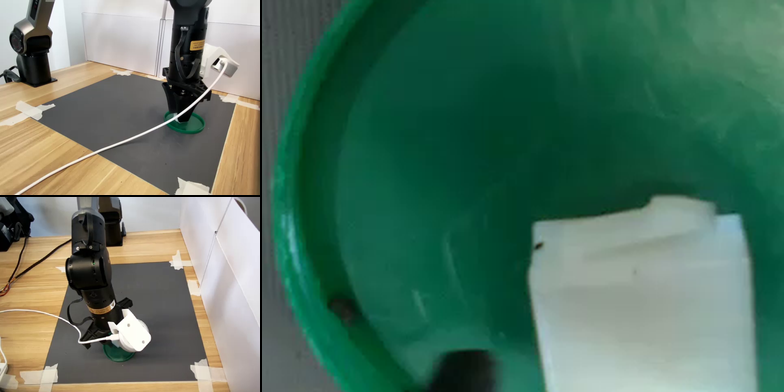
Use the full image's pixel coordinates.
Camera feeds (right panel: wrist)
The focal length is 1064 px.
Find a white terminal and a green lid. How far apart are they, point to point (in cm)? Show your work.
White terminal: at (648, 322), depth ≈ 12.6 cm
Green lid: at (651, 41), depth ≈ 12.1 cm
Gap in the image plane ≈ 3.3 cm
Depth gap = 12.6 - 12.1 = 0.5 cm
Total distance = √(gap in the image plane² + depth gap²) = √(3.3² + 0.5²) = 3.3 cm
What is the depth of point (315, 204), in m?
0.129
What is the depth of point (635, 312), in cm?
12.6
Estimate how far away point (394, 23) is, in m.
0.120
